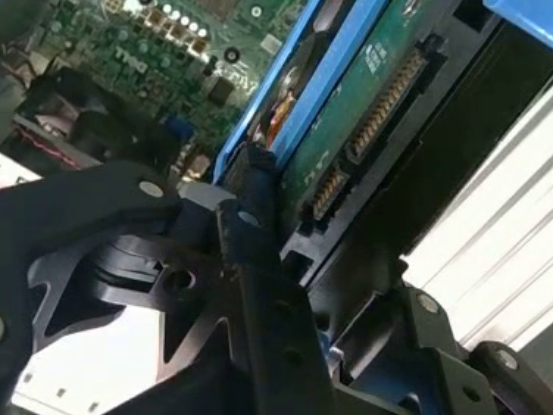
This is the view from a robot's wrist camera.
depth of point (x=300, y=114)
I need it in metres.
0.152 m
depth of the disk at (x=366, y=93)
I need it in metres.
0.126 m
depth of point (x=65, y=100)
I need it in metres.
0.374 m
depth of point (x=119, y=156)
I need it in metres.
0.360 m
